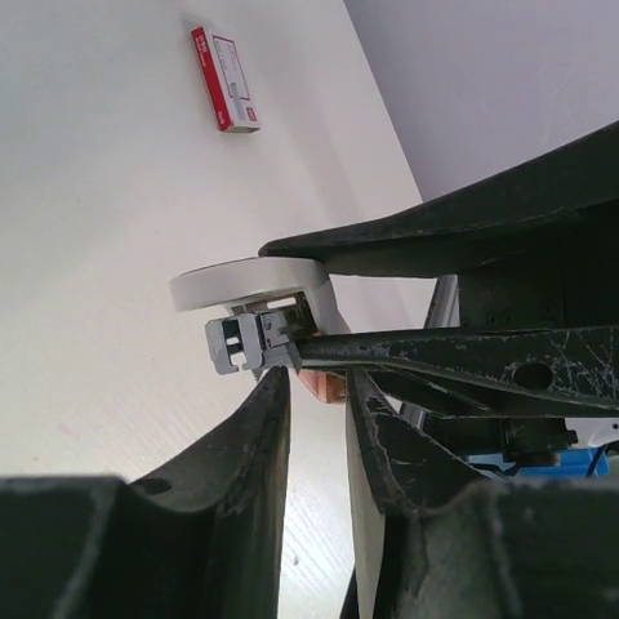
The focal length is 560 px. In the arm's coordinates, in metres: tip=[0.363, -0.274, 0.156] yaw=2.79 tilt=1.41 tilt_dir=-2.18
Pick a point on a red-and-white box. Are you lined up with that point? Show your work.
Red-and-white box: at (218, 57)
Where the gripper would land if it went straight down: (11, 431)
Gap right in the picture ≈ 0.078 m
Gap up in the picture ≈ 0.261 m
Picture right, in the arm's axes = (cos(yaw), sin(yaw)) = (cos(2.79), sin(2.79)) = (-0.939, 0.344)
Picture up, in the arm's axes = (-sin(yaw), cos(yaw)) = (-0.344, -0.939)
Move = gap right * picture right + gap up * picture up = 0.078 * (-0.939, 0.344) + 0.261 * (-0.344, -0.939) = (-0.163, -0.218) m
Target = tip + move = (0.363, -0.274) + (-0.163, -0.218) = (0.200, -0.492) m
Distance to move = sqrt((-0.163)^2 + (-0.218)^2) = 0.272 m
Lined up (within 0.02 m)? 0.272 >= 0.02, so no
